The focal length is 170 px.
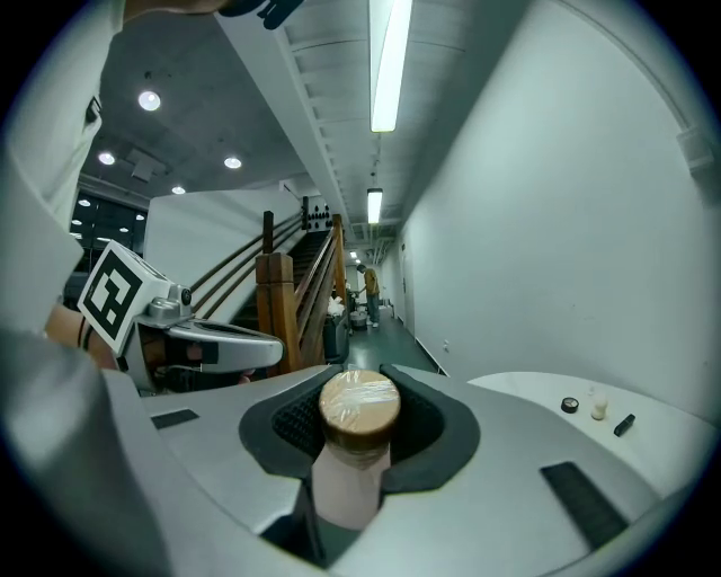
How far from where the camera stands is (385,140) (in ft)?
5.021

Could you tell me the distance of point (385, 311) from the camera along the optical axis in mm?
5608

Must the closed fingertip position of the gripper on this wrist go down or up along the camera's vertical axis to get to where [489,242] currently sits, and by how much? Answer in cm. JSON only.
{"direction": "up", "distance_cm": 31.4}

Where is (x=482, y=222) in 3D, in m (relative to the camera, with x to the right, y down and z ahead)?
(0.801, -0.408, 0.941)

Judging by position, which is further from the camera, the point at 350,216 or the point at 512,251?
the point at 350,216

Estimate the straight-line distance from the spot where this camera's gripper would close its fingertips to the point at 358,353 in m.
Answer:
2.854

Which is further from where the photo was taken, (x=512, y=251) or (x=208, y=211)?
(x=208, y=211)

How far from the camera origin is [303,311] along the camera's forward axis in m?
1.333

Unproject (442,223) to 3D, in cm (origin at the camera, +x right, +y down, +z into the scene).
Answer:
(83.3, -62.4, 158.8)

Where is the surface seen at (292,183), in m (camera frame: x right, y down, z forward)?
(-2.664, -3.972, 5.817)

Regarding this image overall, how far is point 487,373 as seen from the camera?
92.1 centimetres

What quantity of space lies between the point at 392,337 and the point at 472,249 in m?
2.660

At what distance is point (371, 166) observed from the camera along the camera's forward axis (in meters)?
2.011

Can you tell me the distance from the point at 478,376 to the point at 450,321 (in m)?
0.630

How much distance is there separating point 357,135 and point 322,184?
0.770 metres

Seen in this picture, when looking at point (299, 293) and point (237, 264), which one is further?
point (237, 264)

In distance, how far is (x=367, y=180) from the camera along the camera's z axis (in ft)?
7.808

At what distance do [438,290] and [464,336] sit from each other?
0.688 m

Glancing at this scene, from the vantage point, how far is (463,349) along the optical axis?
4.201 feet

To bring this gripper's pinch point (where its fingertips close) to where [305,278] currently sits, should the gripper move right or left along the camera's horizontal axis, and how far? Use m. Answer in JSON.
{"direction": "left", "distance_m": 0.447}

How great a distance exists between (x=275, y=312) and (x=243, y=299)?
7.096ft

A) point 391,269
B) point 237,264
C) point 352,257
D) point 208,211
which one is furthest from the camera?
point 352,257

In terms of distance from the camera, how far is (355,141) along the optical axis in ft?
5.025

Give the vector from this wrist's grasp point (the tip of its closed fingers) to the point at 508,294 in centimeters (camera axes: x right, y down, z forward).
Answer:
(82.0, 0.2, 65.5)

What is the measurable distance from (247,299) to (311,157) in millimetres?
2312

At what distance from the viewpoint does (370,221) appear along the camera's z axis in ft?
10.709

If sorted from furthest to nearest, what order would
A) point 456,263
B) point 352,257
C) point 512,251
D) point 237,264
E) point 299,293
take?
point 352,257, point 237,264, point 456,263, point 299,293, point 512,251
